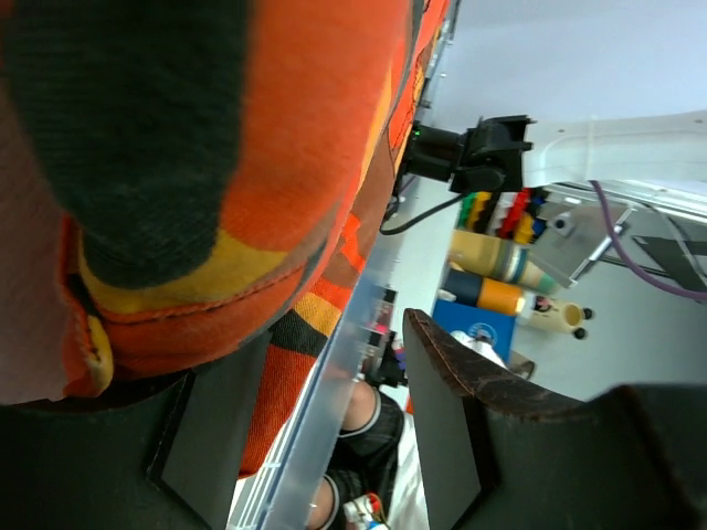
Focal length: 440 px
Please identify which of the spot at pixel (439,387) and the spot at pixel (521,415) is nearest the camera.
The spot at pixel (521,415).

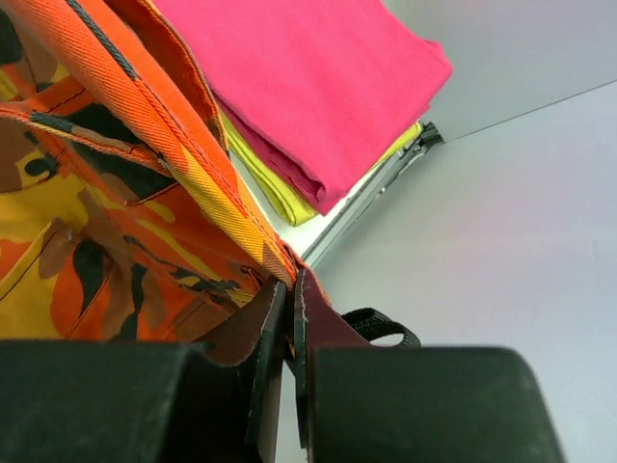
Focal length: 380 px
Please identify which of the spot at pixel (527,24) and the spot at pixel (45,260) is nearest the camera.
The spot at pixel (45,260).

